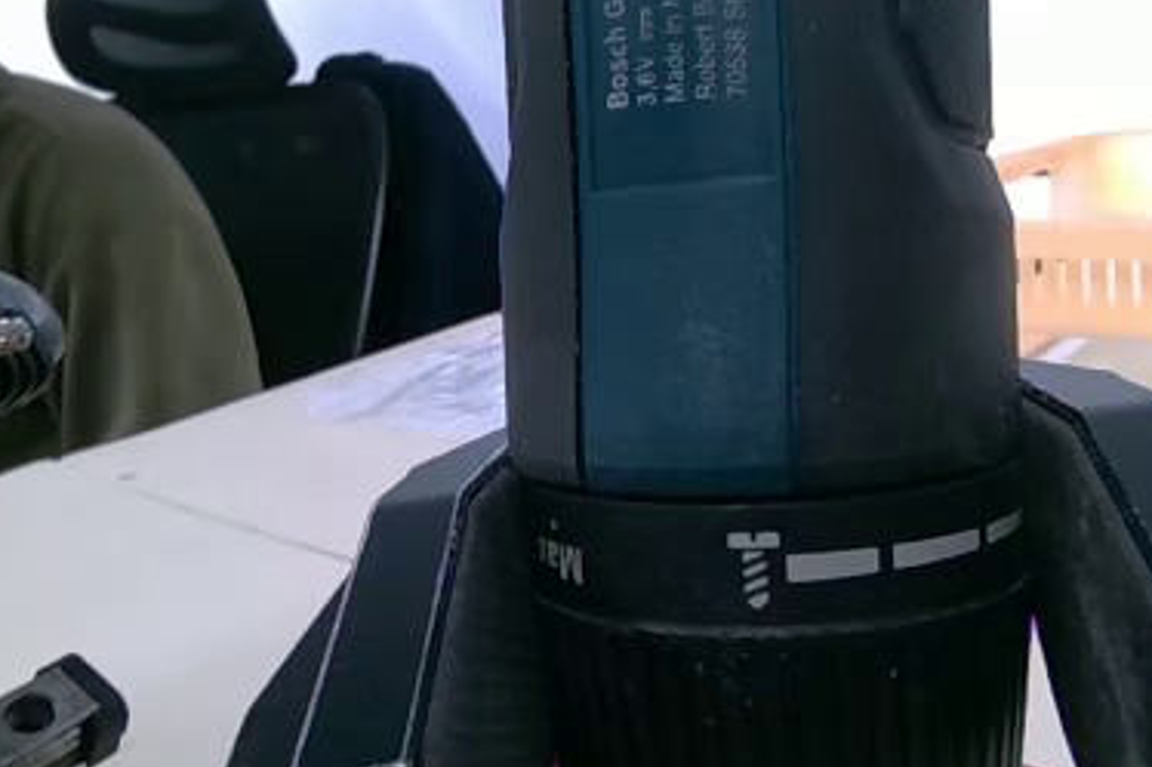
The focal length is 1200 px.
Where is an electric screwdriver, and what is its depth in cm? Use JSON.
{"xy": [759, 241], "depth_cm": 7.5}
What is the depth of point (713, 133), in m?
0.075
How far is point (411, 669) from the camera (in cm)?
6.6
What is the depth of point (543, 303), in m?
0.082
